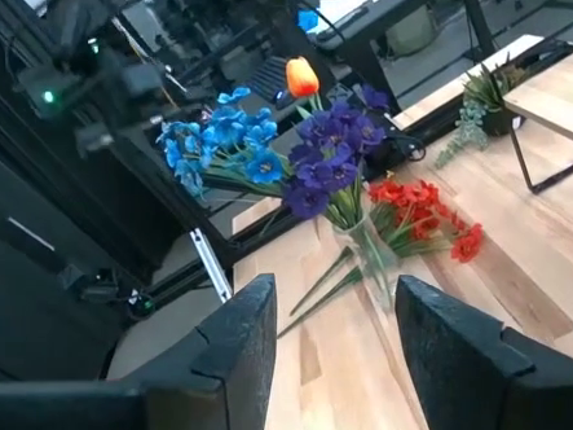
**how far away is the vase seen at (370, 254) from the camera in this shot
Answer in inches. Return JSON.**
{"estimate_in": 19.6}

**From where this photo was taken, how far away is the point at (382, 319)? Answer in inches. Return JSON.**
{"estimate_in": 20.9}

**Work out how far the flowers seen at (321, 148) is from the camera's viewpoint. Answer in inches. Return JSON.**
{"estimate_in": 14.3}

